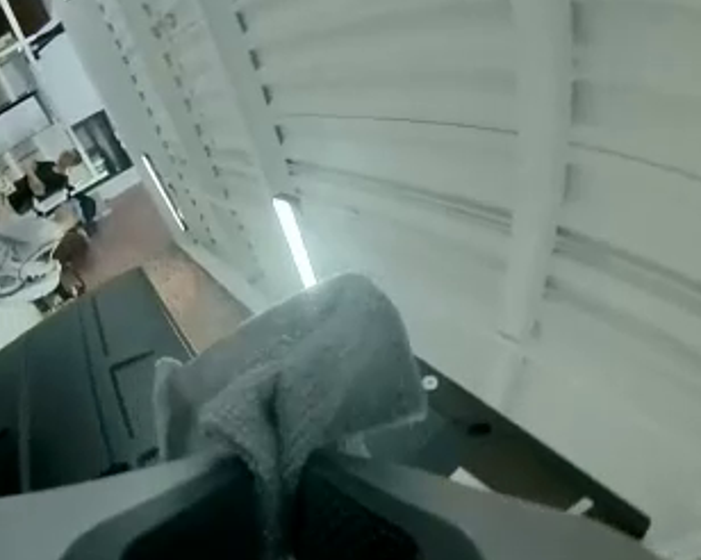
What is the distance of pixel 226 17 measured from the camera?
162.2 centimetres

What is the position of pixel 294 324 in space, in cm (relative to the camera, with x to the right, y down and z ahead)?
(-1.6, 1.3, 10.1)

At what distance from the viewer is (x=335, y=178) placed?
201.3 cm

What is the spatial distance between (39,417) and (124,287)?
0.291 meters

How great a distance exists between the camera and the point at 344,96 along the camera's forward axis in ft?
5.135

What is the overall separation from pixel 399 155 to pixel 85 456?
159.5 centimetres

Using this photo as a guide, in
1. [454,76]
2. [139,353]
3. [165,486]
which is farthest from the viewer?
[454,76]

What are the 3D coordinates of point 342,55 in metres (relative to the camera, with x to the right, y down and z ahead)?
(-0.005, -1.025, 1.418)

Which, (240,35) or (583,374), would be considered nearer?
(583,374)

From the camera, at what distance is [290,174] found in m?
2.336

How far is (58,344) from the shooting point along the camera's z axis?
0.420 m

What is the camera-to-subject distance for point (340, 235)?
7.596ft

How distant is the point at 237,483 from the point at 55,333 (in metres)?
0.593

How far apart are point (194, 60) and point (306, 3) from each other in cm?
147.3

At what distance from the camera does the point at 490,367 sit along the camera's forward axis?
185.7cm

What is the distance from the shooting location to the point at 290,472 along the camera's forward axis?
91 millimetres

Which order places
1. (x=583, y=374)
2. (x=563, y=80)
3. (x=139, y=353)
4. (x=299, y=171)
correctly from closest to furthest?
(x=139, y=353) < (x=563, y=80) < (x=583, y=374) < (x=299, y=171)

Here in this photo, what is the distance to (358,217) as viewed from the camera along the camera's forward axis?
6.771 feet

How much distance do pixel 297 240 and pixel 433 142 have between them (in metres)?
0.853

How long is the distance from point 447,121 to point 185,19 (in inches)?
85.75

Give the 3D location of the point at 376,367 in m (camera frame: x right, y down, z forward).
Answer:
(0.008, 0.027, 0.105)

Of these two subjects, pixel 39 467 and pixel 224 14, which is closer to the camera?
pixel 39 467

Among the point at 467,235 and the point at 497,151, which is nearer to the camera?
the point at 497,151
